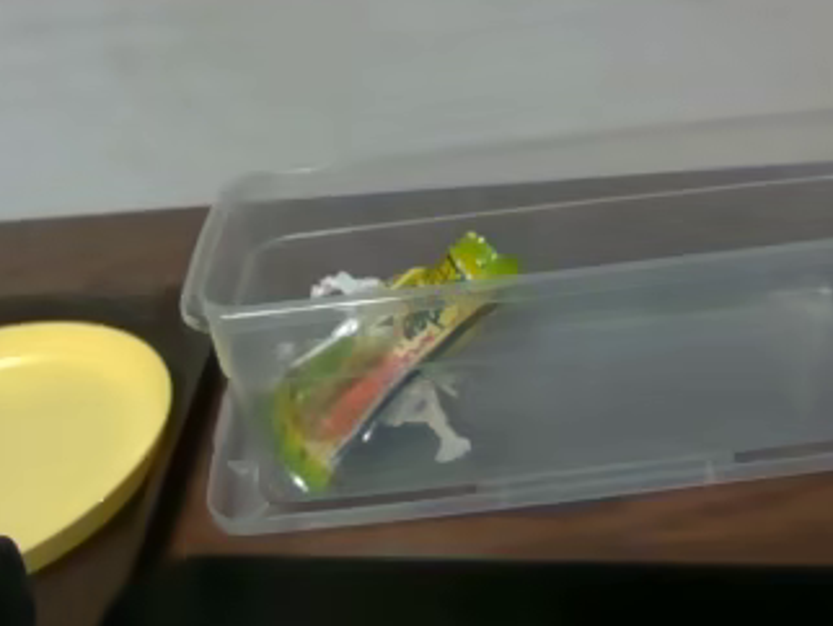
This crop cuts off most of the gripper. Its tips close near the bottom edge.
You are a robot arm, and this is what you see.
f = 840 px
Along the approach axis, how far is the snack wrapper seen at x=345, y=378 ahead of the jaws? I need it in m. 0.219 meters
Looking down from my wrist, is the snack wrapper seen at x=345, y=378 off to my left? yes
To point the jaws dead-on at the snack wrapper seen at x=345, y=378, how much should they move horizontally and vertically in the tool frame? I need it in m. 0.034 meters left, 0.095 meters down
